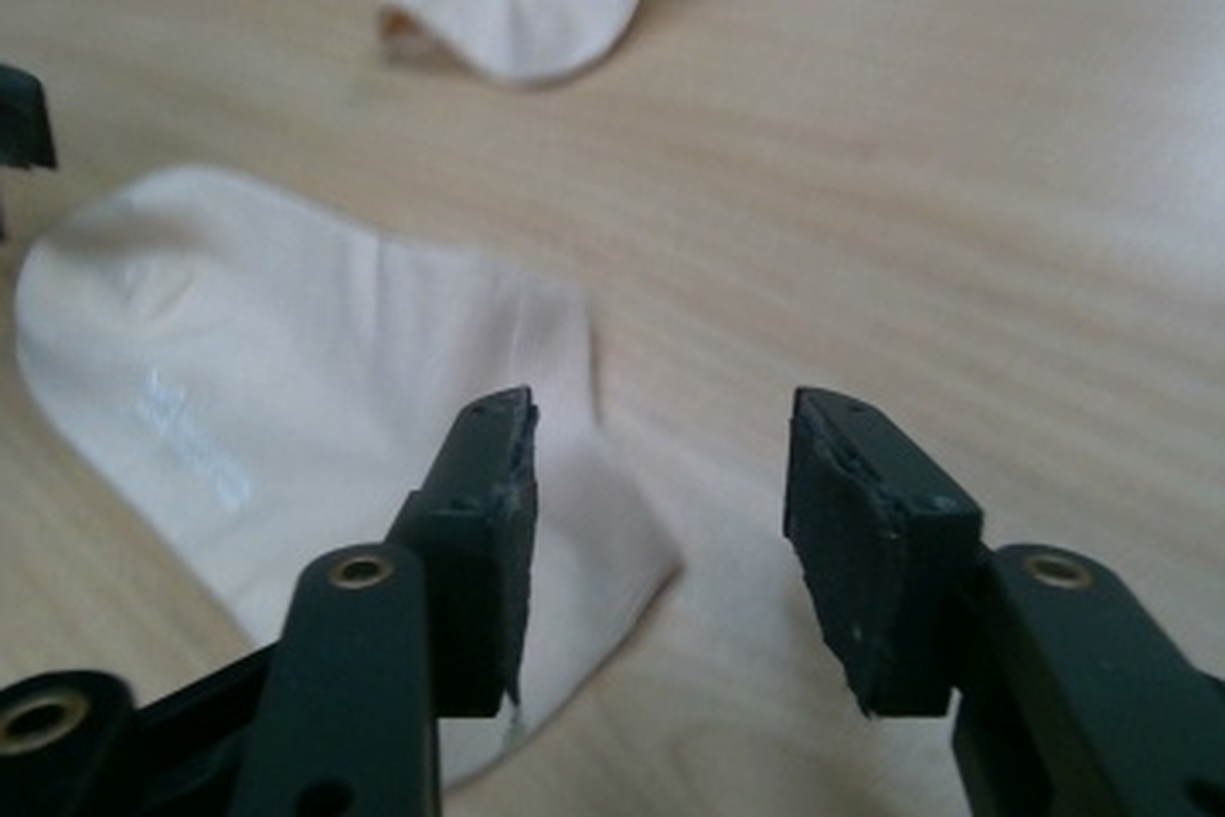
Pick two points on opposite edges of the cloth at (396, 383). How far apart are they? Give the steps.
Actual size ≈ 8.8 cm
Opposite edges: (195, 571), (519, 269)
Size in the image = √((519 - 195)² + (571 - 269)²) = 443 px
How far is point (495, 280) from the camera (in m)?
0.157
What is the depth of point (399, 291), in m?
0.162
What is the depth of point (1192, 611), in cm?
10.3
